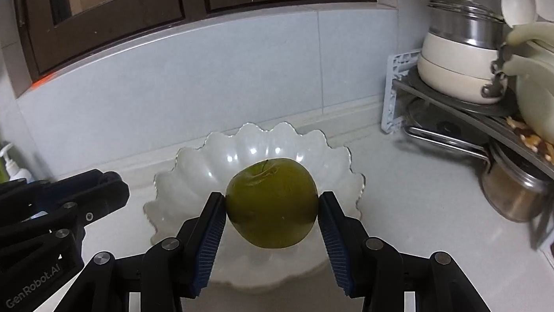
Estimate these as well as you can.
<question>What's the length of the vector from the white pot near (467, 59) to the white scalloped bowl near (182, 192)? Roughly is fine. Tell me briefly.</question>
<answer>Roughly 0.47m.</answer>
